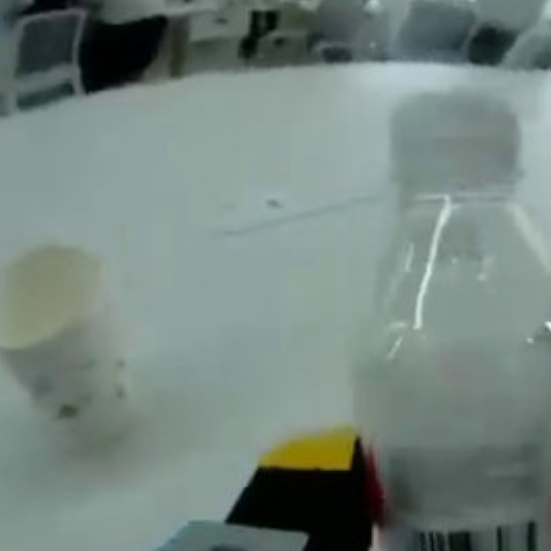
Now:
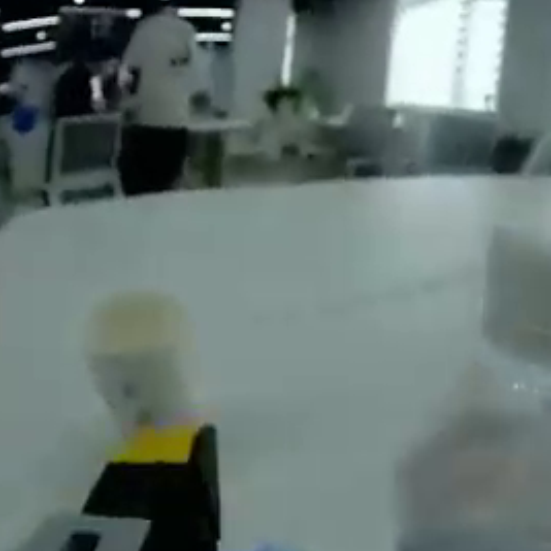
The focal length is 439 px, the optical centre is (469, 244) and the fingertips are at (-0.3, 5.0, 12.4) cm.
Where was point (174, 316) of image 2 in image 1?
[94, 276]
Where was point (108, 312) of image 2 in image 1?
[20, 281]
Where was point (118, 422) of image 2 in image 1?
[39, 411]
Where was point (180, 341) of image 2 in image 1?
[102, 304]
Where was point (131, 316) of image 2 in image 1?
[44, 287]
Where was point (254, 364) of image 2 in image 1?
[198, 301]
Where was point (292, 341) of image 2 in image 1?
[241, 268]
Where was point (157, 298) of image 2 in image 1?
[75, 249]
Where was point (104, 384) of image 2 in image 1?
[20, 376]
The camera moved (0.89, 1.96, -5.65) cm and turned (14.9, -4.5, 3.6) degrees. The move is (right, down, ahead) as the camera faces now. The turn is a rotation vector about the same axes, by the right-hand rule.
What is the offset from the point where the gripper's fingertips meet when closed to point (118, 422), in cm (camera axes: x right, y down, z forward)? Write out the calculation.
Match in image 1: (39, 411)
Lens distortion: too large to triangulate
Depth by eye ≈ 16.8 cm
Right of the camera ≈ -19.3 cm
Down from the camera ≈ 9.7 cm
Offset = (right, down, depth) − fingertips = (-19.3, 9.7, 16.8) − (-0.3, 5.0, 12.4) = (-19.0, 4.7, 4.4) cm
Between the fingers? no
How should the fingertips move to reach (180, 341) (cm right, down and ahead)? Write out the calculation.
Match in image 1: (102, 304)
Lens distortion: large, but it mostly cancels out here
Corrected for the turn = (102, 304) rotated by (-14.9, 4.5, -3.6) degrees = (140, 443)
Shift in y = 443 − 341 = 102 px
Pixels from centre = 443 − 244 = 199 px
Depth = (focal length × move down − pixels from centre × move ahead) ÷ shift = (439 × 1.96 − 199 × (-5.65)) ÷ 102 = (860.44 − (-1124.35)) ÷ 102 = 1984.79 ÷ 102 = 19.5 cm
Right of the camera ≈ -15.6 cm
Down from the camera ≈ 5.2 cm
Offset = (right, down, depth) − fingertips = (-15.6, 5.2, 19.5) − (-0.3, 5.0, 12.4) = (-15.3, 0.2, 7.1) cm
Between the fingers? no
